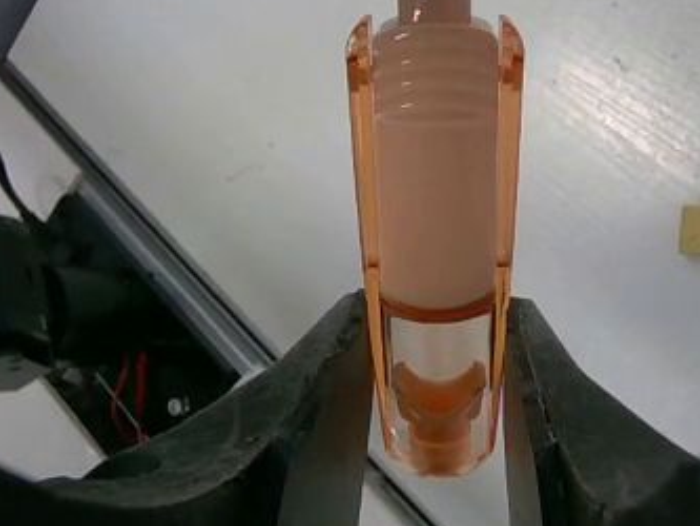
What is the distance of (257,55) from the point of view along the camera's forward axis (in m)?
0.525

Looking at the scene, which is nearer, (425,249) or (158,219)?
(425,249)

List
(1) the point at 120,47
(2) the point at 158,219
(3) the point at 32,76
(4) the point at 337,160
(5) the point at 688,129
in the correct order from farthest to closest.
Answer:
(3) the point at 32,76 > (1) the point at 120,47 > (2) the point at 158,219 > (4) the point at 337,160 > (5) the point at 688,129

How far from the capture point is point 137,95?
1.916 feet

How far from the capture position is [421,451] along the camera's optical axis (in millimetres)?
147

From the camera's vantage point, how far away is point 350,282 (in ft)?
1.540

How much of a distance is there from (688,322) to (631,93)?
0.114 m

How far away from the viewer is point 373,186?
0.129 metres

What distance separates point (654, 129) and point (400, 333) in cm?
28.4

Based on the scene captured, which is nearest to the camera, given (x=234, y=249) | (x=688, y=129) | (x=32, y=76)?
(x=688, y=129)

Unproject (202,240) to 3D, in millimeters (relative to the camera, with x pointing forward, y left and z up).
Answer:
(537, 91, 15)

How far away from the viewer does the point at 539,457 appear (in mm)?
80

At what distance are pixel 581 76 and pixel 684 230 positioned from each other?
0.097 metres

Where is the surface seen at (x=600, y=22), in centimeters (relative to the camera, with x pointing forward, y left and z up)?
(39.6, -12.5, 12.1)

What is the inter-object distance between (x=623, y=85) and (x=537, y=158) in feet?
0.185

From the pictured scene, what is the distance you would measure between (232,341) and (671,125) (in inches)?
11.01

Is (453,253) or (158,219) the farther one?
(158,219)

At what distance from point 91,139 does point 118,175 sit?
0.136 ft

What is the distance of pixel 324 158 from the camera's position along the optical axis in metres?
0.487

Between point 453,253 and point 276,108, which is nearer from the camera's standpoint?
point 453,253

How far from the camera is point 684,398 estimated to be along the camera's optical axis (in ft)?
1.176

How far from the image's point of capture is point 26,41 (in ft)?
2.173

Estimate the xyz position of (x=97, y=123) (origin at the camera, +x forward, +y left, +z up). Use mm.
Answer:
(606, 176, 99)
